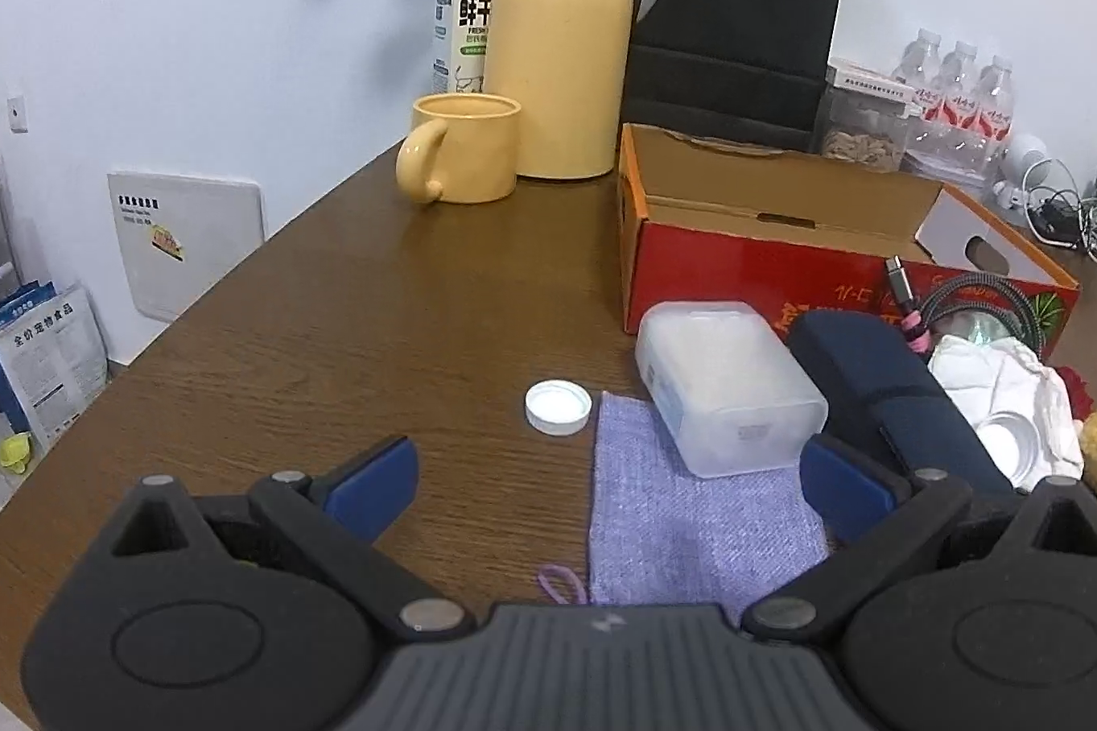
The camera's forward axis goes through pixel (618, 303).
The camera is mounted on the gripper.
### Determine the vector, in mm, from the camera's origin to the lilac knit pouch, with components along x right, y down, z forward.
(34, 91, 228)

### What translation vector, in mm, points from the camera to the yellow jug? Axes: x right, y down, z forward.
(-40, -236, 501)

